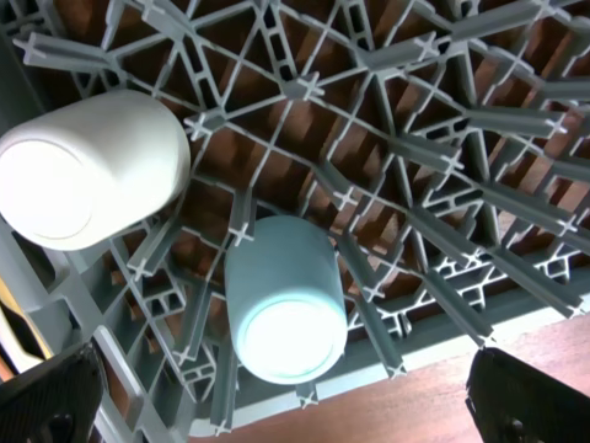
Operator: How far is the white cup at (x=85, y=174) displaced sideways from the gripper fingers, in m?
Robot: left: 0.085 meters
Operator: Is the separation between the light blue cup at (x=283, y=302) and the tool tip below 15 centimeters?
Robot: yep
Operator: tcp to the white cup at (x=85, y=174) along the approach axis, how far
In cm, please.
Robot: 8.7 centimeters
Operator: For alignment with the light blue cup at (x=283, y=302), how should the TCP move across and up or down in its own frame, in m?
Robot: left: 0.002 meters, down: 0.047 meters
